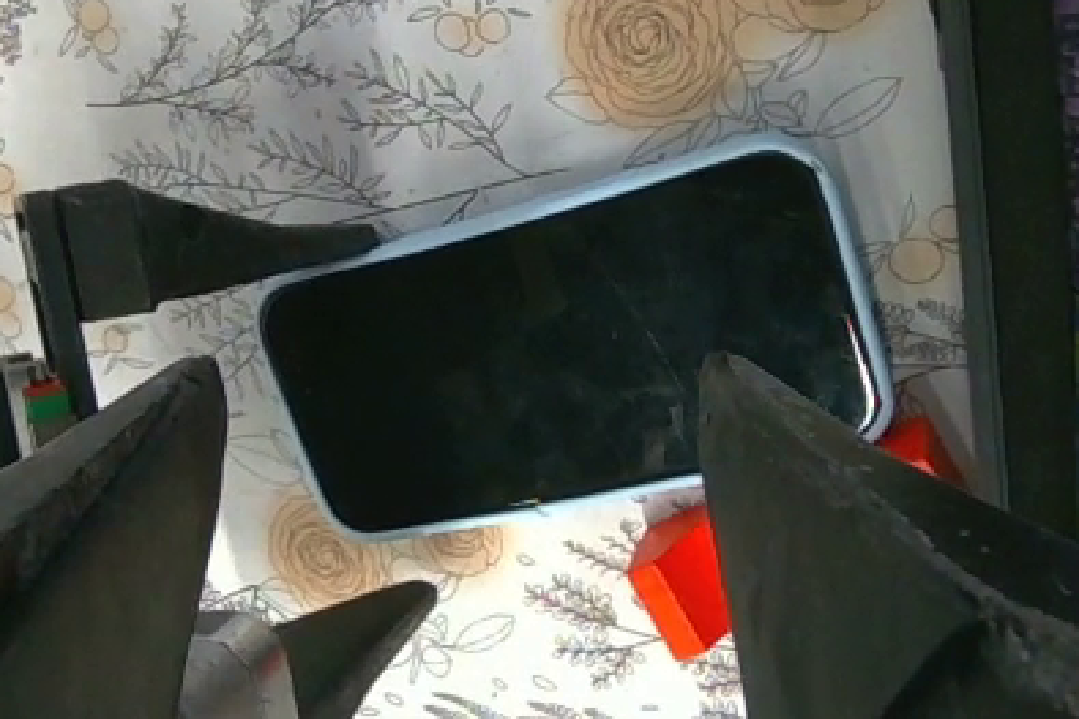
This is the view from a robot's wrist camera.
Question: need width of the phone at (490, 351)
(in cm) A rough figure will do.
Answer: My estimate is 7 centimeters.

